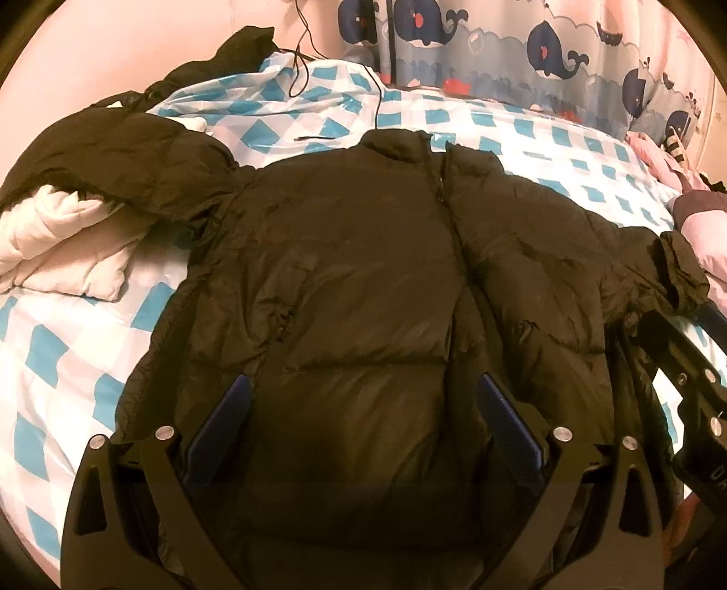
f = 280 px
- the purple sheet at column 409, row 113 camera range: No purple sheet in view
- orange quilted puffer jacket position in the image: Not found
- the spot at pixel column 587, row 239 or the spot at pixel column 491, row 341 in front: The spot at pixel column 491, row 341
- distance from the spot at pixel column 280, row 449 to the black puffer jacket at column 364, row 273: 0.131 meters
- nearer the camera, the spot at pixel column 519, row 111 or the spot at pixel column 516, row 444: The spot at pixel column 516, row 444
